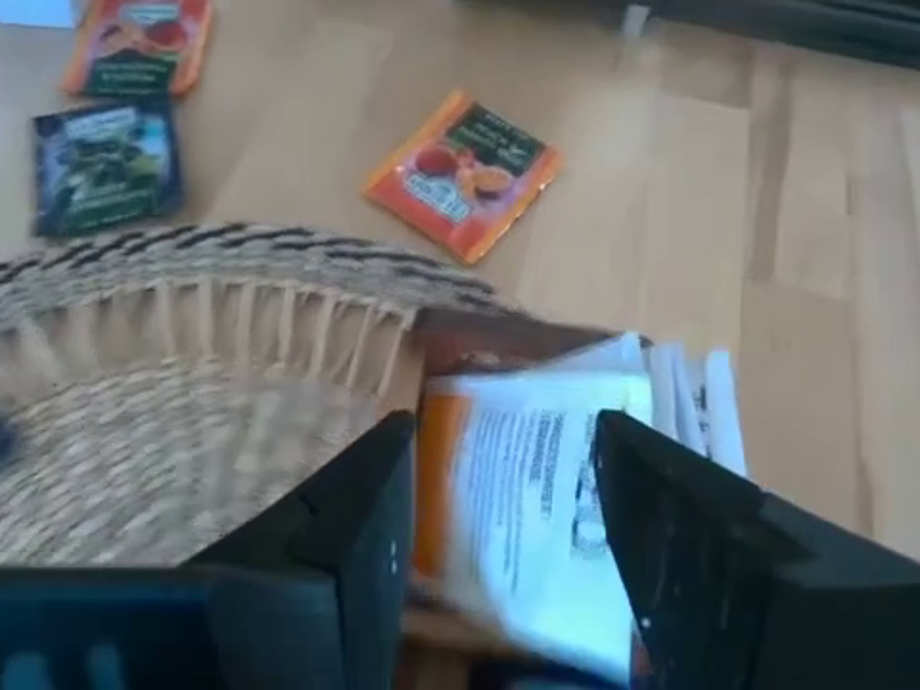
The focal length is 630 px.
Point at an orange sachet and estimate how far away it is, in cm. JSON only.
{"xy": [460, 181], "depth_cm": 28.2}
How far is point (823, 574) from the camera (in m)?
0.058
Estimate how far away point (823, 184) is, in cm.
29.7
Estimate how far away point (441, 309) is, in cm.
18.7
